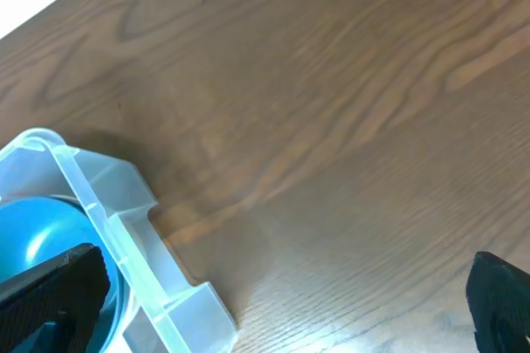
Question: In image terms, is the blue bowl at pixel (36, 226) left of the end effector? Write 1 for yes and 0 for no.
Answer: 1

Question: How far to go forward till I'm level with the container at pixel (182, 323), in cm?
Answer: Approx. 15.3 centimetres

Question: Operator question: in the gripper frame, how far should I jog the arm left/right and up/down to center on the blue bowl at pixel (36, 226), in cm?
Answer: Left: 25.6 centimetres; down: 17.2 centimetres

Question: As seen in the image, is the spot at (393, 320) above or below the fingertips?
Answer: Below

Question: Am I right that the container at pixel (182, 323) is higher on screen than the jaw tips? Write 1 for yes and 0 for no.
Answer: 0

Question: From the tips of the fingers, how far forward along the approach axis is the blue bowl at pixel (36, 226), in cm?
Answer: Approx. 24.5 centimetres

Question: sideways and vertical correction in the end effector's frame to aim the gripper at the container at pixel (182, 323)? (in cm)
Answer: Left: 8.4 centimetres; down: 20.1 centimetres

